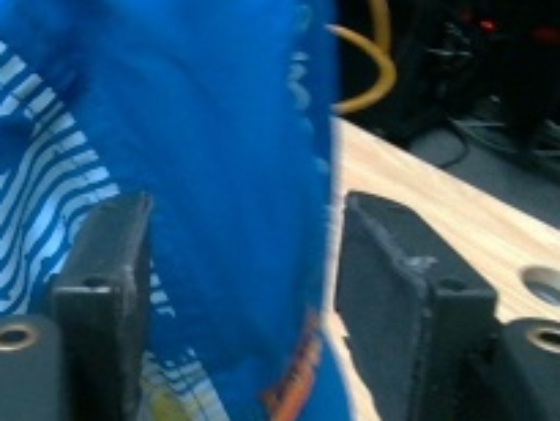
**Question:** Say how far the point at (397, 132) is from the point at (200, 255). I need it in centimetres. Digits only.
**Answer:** 182.6

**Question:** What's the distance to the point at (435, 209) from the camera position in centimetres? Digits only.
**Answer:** 59.1

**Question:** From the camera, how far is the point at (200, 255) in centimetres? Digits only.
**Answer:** 12.8

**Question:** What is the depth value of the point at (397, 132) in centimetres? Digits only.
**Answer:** 189.9

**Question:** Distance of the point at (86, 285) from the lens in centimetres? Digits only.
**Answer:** 6.7

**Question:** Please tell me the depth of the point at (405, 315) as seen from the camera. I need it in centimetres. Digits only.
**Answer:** 8.0

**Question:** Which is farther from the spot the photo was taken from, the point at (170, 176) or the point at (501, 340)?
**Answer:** point at (170, 176)

